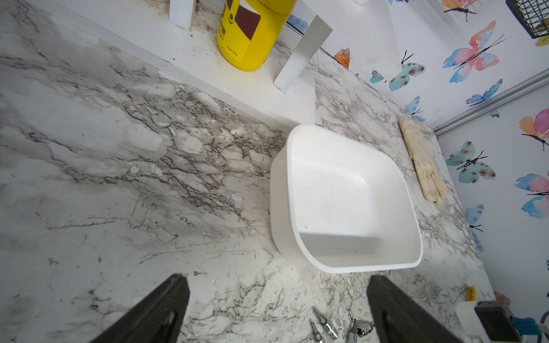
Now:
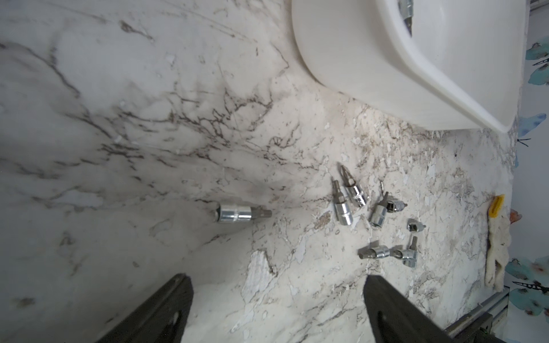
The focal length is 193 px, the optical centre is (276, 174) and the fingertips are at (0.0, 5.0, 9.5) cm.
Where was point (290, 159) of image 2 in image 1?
[279, 315]
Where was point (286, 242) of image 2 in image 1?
out of view
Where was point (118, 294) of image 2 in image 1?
out of view
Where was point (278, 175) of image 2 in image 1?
[273, 330]
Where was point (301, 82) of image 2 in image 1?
[281, 262]
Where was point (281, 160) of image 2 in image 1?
[274, 318]
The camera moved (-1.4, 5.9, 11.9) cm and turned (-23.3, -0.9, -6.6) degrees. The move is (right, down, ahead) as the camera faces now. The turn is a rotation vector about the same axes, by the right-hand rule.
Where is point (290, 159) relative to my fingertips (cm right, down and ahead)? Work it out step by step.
Match in image 1: (279, 315)
Lens distortion: small, but non-square pixels can throw off triangulation
Depth ~ 13.1 cm
Right of the camera = (x - centre x) * depth / focal length = (290 - 276) * 13.1 / 193 = 1.0 cm
Down from the camera = (y - centre y) * depth / focal length = (159 - 174) * 13.1 / 193 = -1.0 cm
From the fingertips = (right, down, depth) - fingertips = (1.0, -1.0, 13.1) - (0.0, 5.0, 9.5) = (1.0, -6.0, 3.6) cm
Between the fingers? no
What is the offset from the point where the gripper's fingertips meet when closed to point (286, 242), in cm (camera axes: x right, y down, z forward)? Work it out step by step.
Match in image 1: out of view, so can't triangulate
Depth ~ 13.2 cm
Right of the camera ~ 0.6 cm
Down from the camera ~ 4.3 cm
From the fingertips = (right, down, depth) - fingertips = (0.6, 4.3, 13.2) - (0.0, 5.0, 9.5) = (0.6, -0.7, 3.7) cm
Between the fingers? no
